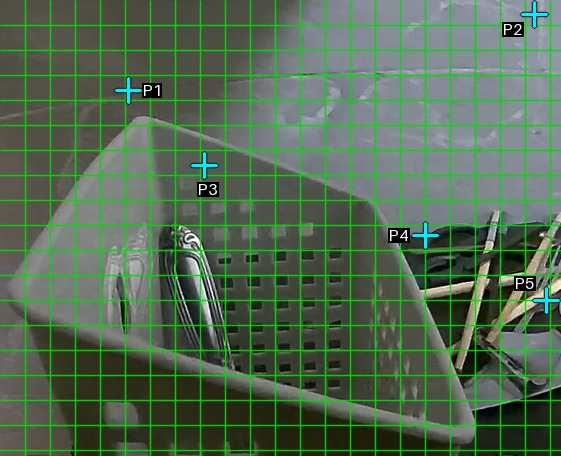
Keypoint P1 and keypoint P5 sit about 0.32 m from each other.
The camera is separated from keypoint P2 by 0.42 m.
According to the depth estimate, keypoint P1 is 0.40 m from the camera.
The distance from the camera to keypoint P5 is 0.36 m.
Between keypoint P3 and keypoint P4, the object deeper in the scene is keypoint P4.
